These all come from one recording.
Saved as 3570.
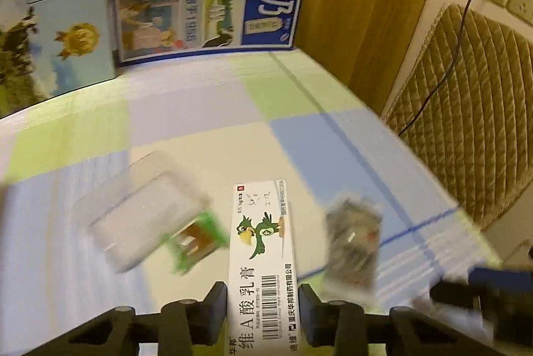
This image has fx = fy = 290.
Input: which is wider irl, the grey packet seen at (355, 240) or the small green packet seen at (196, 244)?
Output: grey packet
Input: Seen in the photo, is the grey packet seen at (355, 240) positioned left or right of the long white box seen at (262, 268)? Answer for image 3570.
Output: right
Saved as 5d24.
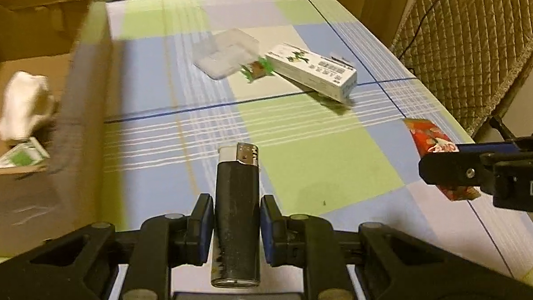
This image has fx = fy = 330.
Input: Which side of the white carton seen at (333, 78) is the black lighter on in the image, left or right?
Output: left
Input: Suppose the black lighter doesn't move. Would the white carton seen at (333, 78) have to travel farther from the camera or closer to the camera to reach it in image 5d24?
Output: closer
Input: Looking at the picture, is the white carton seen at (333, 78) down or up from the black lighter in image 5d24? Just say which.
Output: up
